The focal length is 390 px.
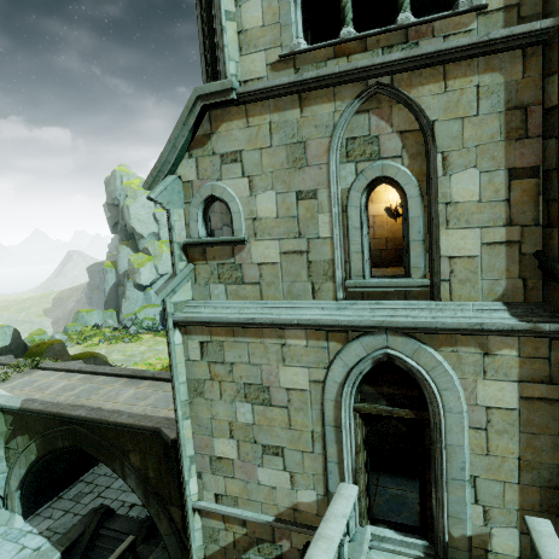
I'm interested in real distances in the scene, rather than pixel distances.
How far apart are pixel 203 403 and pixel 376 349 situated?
418 cm

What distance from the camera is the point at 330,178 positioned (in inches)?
284

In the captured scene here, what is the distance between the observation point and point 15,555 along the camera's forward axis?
14.3 meters

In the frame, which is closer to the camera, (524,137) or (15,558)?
(524,137)

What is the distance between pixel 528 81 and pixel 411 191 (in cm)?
234

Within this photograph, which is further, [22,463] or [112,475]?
[112,475]

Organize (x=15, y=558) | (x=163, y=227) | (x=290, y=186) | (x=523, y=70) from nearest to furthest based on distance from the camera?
(x=523, y=70) → (x=290, y=186) → (x=15, y=558) → (x=163, y=227)

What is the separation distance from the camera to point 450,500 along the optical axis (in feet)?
23.5

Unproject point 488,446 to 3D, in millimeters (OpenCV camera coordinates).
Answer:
(3624, 2880, 6844)

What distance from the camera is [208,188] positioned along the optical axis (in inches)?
322

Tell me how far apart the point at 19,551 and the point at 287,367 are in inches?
561

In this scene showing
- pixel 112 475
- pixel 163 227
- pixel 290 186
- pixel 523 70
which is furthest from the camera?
pixel 163 227

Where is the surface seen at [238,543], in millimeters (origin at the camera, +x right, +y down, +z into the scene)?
(-955, 6091, 9161)

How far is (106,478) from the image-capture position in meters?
18.3

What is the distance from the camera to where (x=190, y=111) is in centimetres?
772

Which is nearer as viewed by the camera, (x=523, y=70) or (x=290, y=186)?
(x=523, y=70)

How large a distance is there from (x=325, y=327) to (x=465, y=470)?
11.4 feet

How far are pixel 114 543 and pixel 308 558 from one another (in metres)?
13.0

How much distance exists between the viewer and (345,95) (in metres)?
6.91

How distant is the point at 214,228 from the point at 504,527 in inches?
328

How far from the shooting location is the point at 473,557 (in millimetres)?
7257

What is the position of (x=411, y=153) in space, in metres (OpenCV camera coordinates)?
(2.33, -2.23, 6.77)

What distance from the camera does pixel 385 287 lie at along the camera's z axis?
7.21 meters
